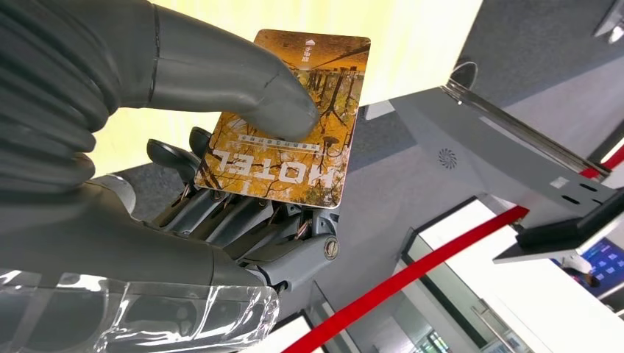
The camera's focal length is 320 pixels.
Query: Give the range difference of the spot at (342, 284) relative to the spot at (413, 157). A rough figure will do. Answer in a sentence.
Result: The camera's distance to the spot at (342, 284) is greater than its distance to the spot at (413, 157) by 0.9 meters.
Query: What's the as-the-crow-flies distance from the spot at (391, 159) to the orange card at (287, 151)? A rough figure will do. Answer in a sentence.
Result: The real-world distance between the spot at (391, 159) and the orange card at (287, 151) is approximately 2.2 meters.
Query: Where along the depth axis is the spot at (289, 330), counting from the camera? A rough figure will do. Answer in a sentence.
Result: Relative to the camera, the spot at (289, 330) sits at a depth of 2.9 meters.
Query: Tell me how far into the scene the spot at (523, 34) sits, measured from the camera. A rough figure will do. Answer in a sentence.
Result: In camera coordinates, the spot at (523, 34) has a depth of 2.0 meters.
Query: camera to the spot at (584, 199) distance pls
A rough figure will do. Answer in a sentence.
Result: In this image, the depth of the spot at (584, 199) is roughly 1.0 meters.
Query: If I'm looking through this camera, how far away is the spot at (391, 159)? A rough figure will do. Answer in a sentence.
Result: The spot at (391, 159) sits 2.2 meters from the camera.
